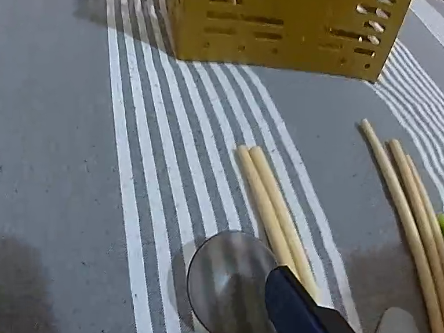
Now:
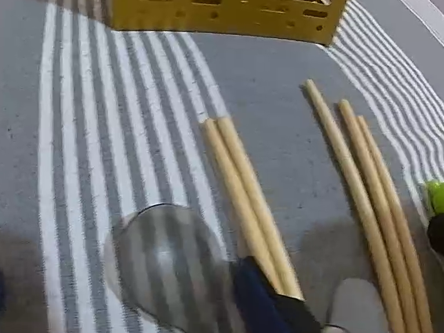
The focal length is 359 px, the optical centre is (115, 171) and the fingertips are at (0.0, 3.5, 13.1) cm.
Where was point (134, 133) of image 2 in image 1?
[213, 169]
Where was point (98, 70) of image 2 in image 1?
[169, 102]
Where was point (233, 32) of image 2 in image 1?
[289, 67]
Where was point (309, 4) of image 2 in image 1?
[360, 42]
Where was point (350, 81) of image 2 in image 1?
[396, 118]
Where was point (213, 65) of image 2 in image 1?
[277, 101]
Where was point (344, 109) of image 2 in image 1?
[394, 149]
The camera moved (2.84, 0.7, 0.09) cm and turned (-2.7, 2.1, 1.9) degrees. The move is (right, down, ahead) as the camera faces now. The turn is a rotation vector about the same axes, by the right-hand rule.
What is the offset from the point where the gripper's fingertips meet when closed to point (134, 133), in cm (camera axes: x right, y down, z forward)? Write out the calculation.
Match in image 1: (213, 169)
Lens distortion: small
Corrected for the turn = (213, 169) rotated by (2.7, -2.1, -1.9) degrees = (199, 149)
Parallax in x = 199 − 134 = 65 px
Pixels from centre = 199 − 115 = 84 px
Depth = (focal length × move right − pixels from centre × move ahead) / parallax = (359 × 2.84 − 84 × 0.09) / 65 = (1019.56 − 7.56) / 65 = 1012 / 65 = 15.6 cm
Right of the camera = (x − centre x) × depth / focal length = (134 − 115) × 15.6 / 359 = 0.8 cm
Down from the camera = (y − centre y) × depth / focal length = (133 − 171) × 15.6 / 359 = -1.7 cm
From the fingertips = (right, down, depth) − fingertips = (0.8, -1.7, 15.6) − (0.0, 3.5, 13.1) = (0.8, -5.2, 2.5) cm
Between the fingers? no
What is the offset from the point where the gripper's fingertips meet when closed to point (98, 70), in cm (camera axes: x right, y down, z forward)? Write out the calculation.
Match in image 1: (169, 102)
Lens distortion: small
Corrected for the turn = (169, 102) rotated by (2.7, -2.1, -1.9) degrees = (153, 83)
Parallax in x = 153 − 98 = 55 px
Pixels from centre = 153 − 115 = 38 px
Depth = (focal length × move right − pixels from centre × move ahead) / parallax = (359 × 2.84 − 38 × 0.09) / 55 = (1019.56 − 3.42) / 55 = 1016.14 / 55 = 18.5 cm
Right of the camera ≈ -0.9 cm
Down from the camera ≈ -5.4 cm
From the fingertips = (right, down, depth) − fingertips = (-0.9, -5.4, 18.5) − (0.0, 3.5, 13.1) = (-0.9, -8.9, 5.4) cm
Between the fingers? no
